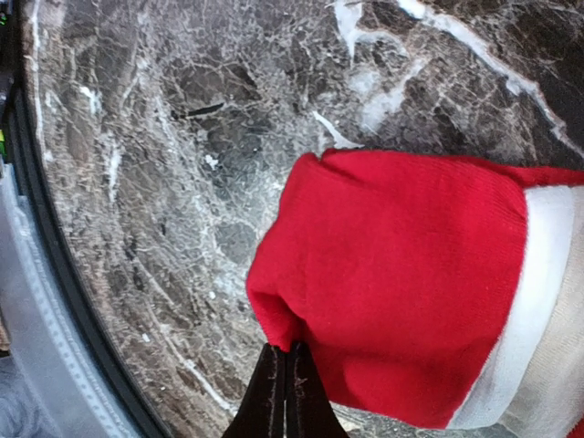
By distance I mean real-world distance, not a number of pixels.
What's the as-the-crow-flies distance from point (44,278) to point (14,217)? -> around 83mm
Where along the depth axis is point (60,185), counting from the camera? -> around 171mm
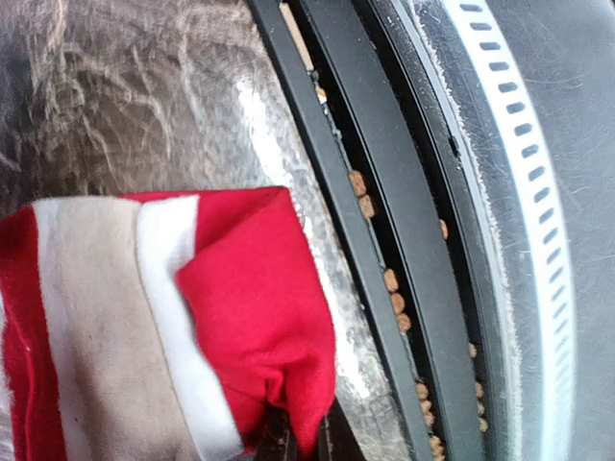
What's the as-the-crow-flies distance from point (132,434) to point (349,407)? -> around 72mm
Where along the depth axis is point (304,276), counting from the camera? -> around 82mm
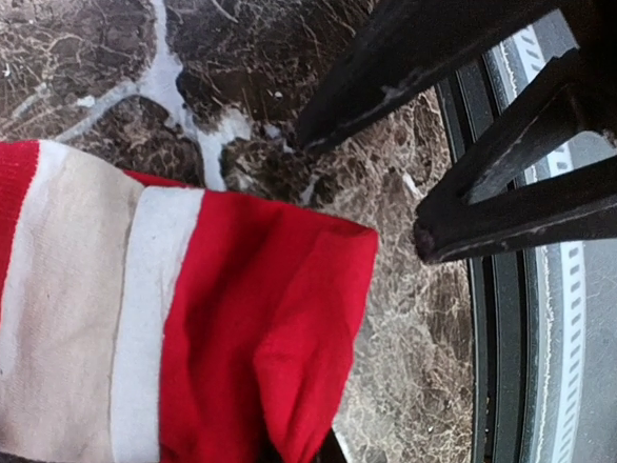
What's the as-the-crow-flies distance from point (392,355) to point (194,57)? -> around 122mm
Where along the depth axis is point (472,409), counting from the camera? -> around 143mm
